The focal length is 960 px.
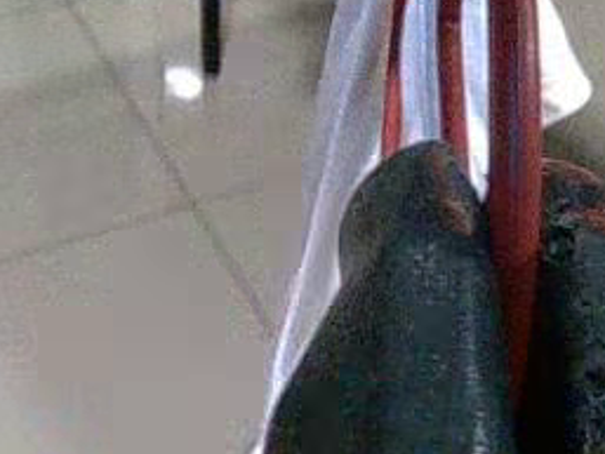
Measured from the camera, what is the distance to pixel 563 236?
71 millimetres

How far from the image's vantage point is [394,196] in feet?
0.249

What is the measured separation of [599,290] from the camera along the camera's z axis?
0.217ft

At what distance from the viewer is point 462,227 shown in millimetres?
71

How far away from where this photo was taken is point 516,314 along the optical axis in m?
0.070

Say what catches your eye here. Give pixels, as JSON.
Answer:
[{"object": "white shirt", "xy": [366, 45]}, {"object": "red hanger wire", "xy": [509, 92]}]

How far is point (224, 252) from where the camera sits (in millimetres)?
1171

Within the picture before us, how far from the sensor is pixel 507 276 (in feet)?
0.231

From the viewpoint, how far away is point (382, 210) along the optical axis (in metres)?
0.075

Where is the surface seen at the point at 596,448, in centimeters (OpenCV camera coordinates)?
(1.8, 1.4, 5.9)
